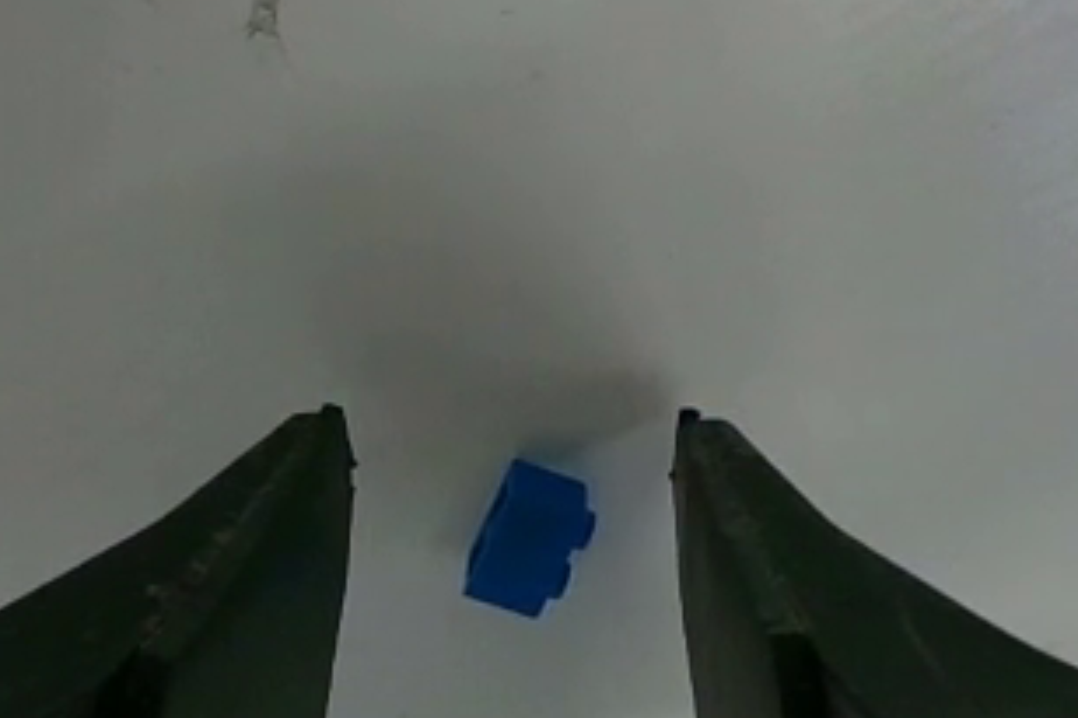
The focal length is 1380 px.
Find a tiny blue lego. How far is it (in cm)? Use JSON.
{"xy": [530, 534], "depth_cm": 16.1}
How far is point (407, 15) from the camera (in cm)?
14.0
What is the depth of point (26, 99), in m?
0.144
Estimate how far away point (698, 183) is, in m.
0.147
